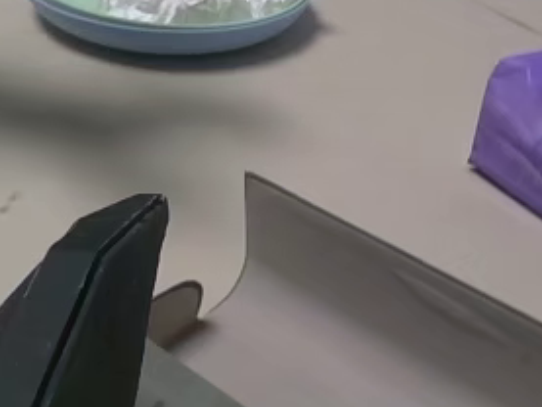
<question>Depth reading at the spot at <368, 53> in centimeters?</question>
<answer>About 49.7 cm.</answer>
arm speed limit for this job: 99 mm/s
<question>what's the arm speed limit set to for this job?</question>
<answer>the arm speed limit is 99 mm/s.</answer>
<question>What's the range from the camera to the blue plate at <163, 40> in centimeters?</question>
<answer>Roughly 43.7 cm from the viewpoint.</answer>
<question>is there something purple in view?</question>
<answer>yes, there's a purple object at the right edge of the photo.</answer>
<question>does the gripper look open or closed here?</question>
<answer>can't tell, only one finger is clearly visible</answer>
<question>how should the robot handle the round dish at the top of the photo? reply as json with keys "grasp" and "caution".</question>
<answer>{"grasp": "pinch the rim gently from the side", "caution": "keep it level so the crinkly clear stuff inside doesn't fall out"}</answer>
